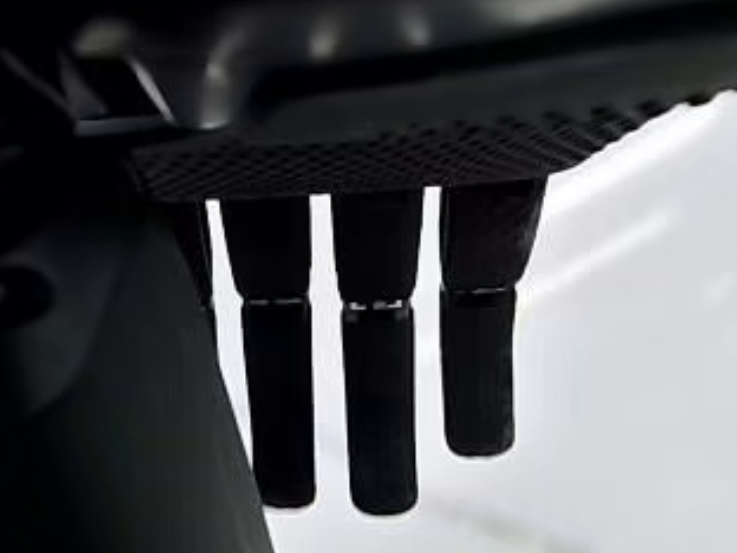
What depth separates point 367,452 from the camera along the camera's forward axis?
0.153 meters

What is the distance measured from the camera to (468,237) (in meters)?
0.129

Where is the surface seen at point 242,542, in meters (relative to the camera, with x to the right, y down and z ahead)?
(-0.011, 0.024, 0.061)

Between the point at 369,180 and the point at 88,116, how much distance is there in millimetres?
34

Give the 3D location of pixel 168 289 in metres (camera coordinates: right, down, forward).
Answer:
(-0.016, 0.001, 0.057)

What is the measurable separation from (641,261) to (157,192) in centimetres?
39.3

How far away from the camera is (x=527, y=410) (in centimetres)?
40.4

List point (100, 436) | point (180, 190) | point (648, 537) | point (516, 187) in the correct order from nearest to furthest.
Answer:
point (100, 436) < point (180, 190) < point (516, 187) < point (648, 537)

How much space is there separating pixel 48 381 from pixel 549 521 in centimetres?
37.7

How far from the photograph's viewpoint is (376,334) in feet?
0.466

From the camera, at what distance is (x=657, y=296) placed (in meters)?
0.417

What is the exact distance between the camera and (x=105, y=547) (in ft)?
0.159

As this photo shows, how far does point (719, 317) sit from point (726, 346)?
0.053 ft

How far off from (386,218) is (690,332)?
13.25 inches

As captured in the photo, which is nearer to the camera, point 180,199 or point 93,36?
point 93,36

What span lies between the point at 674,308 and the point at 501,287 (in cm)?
31.0

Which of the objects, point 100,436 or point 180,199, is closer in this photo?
point 100,436

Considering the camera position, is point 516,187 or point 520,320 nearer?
point 516,187

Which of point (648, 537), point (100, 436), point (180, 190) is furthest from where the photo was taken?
point (648, 537)

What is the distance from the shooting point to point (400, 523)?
390 mm

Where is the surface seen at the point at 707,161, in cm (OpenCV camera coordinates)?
(19.2, -6.2, 44.2)

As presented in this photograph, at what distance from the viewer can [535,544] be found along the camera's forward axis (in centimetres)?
37.7

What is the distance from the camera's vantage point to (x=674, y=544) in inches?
14.51
